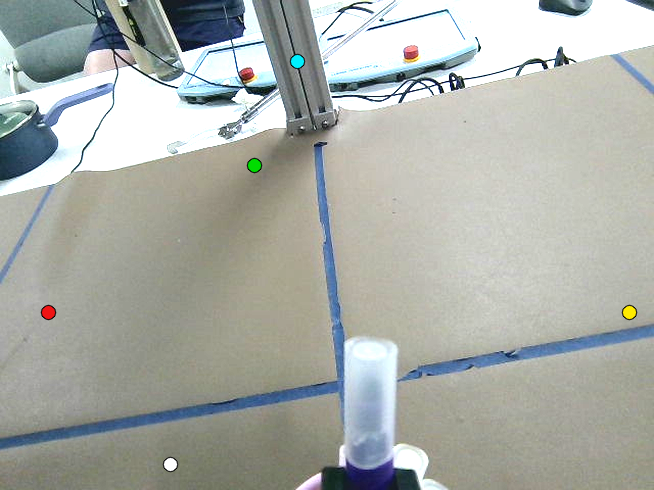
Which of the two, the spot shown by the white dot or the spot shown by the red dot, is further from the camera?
spot shown by the red dot
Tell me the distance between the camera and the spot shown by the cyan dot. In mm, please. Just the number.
567
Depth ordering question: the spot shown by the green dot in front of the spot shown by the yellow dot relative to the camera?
no
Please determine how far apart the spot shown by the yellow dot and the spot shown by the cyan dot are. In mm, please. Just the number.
434
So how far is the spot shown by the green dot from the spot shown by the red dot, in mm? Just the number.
292
